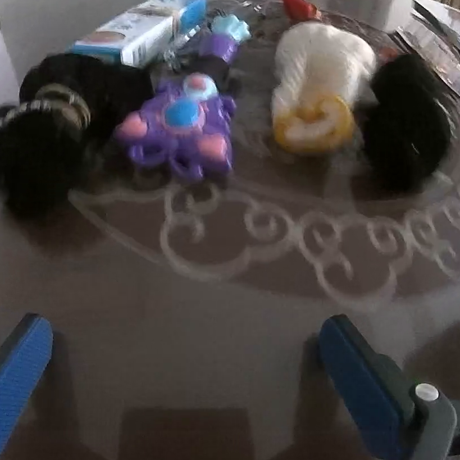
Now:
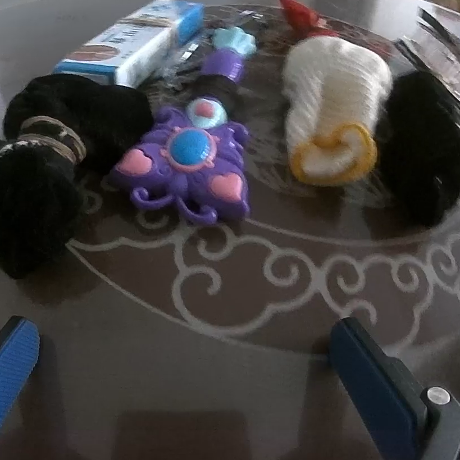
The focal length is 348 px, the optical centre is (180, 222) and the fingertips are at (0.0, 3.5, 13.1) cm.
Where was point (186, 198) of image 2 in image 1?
[176, 157]
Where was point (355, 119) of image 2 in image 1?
[335, 93]
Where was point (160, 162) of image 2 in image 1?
[155, 126]
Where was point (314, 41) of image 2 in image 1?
[302, 27]
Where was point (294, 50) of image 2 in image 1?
[284, 35]
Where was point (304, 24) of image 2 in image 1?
[301, 15]
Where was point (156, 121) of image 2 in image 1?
[155, 94]
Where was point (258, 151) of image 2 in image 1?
[247, 123]
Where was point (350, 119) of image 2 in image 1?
[330, 93]
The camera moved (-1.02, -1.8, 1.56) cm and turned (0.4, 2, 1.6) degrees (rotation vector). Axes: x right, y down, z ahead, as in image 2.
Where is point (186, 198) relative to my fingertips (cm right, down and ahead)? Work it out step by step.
In image 1: (176, 157)
Lens distortion: small
With the camera's turn undone = (176, 157) rotated by (-0.4, -2, -1.6) degrees = (162, 160)
Disparity in y = 160 − 198 = -38 px
Pixels from centre = 160 − 222 = -62 px
Depth = (focal length × move down − pixels from centre × move ahead) ÷ disparity = (348 × (-1.8) − (-62) × 1.56) ÷ (-38) = (-626.4 − (-96.72)) ÷ (-38) = -529.68 ÷ (-38) = 13.9 cm
Right of the camera = (x − centre x) × depth ÷ focal length = (186 − 180) × 13.9 ÷ 348 = 0.2 cm
Down from the camera = (y − centre y) × depth ÷ focal length = (198 − 222) × 13.9 ÷ 348 = -1.0 cm
From the fingertips = (right, down, depth) − fingertips = (0.2, -1.0, 13.9) − (0.0, 3.5, 13.1) = (0.2, -4.5, 0.8) cm
Is that point where the fingertips would close? no
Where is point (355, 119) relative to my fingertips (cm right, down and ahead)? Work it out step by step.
In image 1: (335, 93)
Lens distortion: too large to triangulate
Depth ≈ 13.7 cm
Right of the camera ≈ 7.9 cm
Down from the camera ≈ -4.6 cm
From the fingertips = (right, down, depth) − fingertips = (7.9, -4.6, 13.7) − (0.0, 3.5, 13.1) = (7.9, -8.1, 0.6) cm
Is that point where the fingertips would close? no
